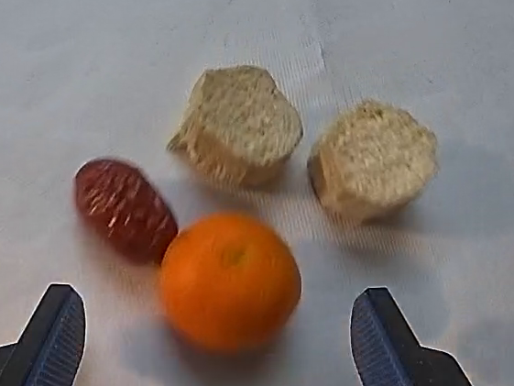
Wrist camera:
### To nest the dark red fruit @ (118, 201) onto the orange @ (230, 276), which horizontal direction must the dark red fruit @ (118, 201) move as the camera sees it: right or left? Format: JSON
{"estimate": "right"}

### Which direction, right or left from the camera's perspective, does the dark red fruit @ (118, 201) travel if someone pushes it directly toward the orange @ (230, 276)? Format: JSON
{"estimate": "right"}

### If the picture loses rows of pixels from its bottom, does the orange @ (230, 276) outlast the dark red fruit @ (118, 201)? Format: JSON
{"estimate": "no"}

